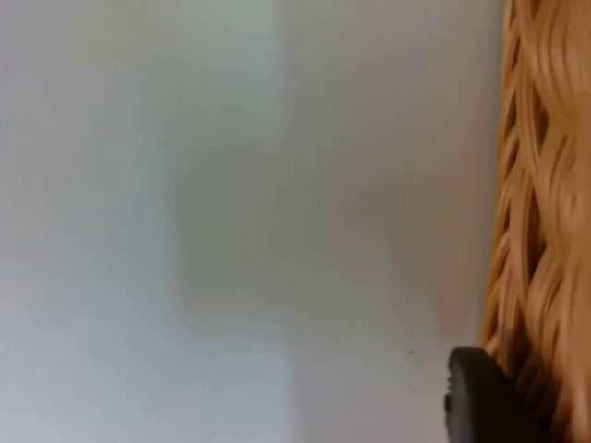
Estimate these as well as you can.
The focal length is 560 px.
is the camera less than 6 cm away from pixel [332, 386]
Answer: No
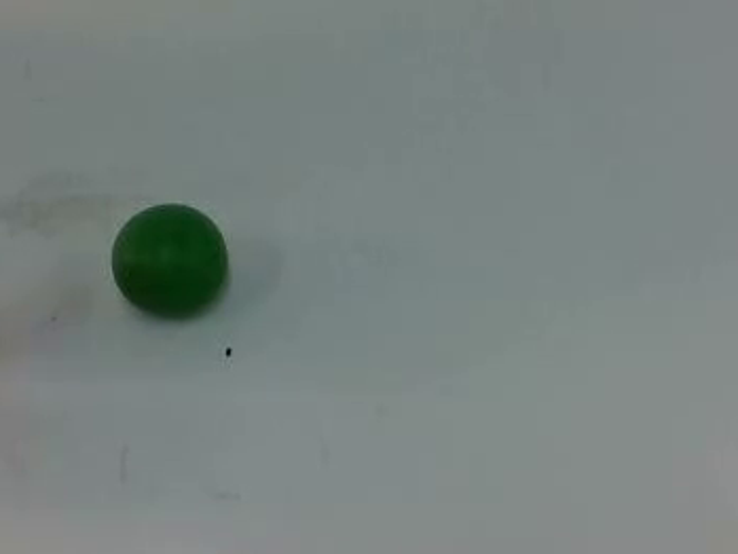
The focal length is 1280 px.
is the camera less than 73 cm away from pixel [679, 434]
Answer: Yes
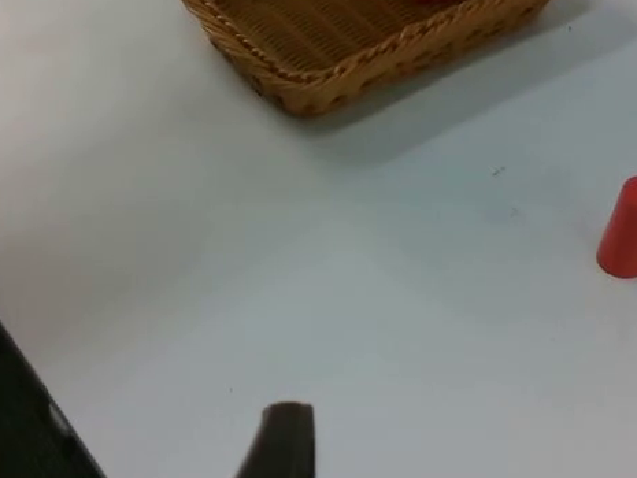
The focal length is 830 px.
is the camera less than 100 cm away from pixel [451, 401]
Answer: Yes
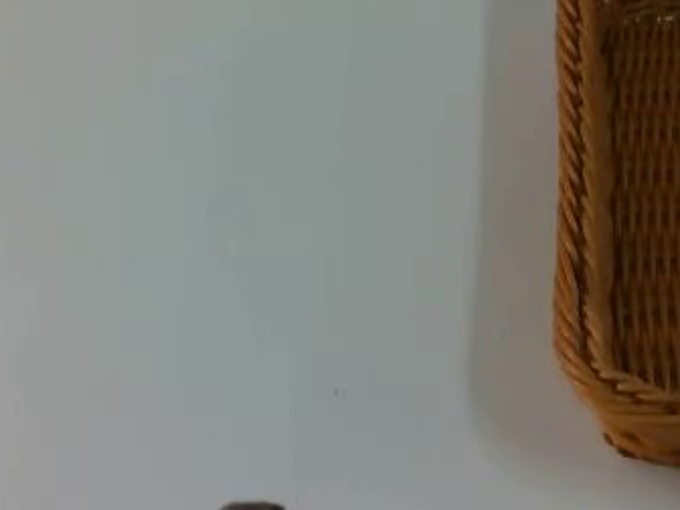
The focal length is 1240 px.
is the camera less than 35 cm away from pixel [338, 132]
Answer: No
